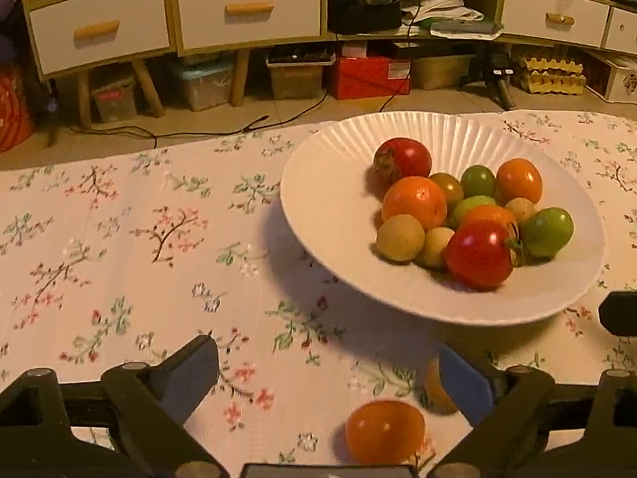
In an unmirrored copy of the camera image, which side of the tan round fruit at (399, 241) would the green tomato at (546, 233) appear on: left or right?
1. right
2. left
Answer: 1
If you removed whichever of the tan round fruit at (399, 241) or the green tomato at (546, 233) is further left in the image, which would remain?
1. the tan round fruit
2. the green tomato
Answer: 2
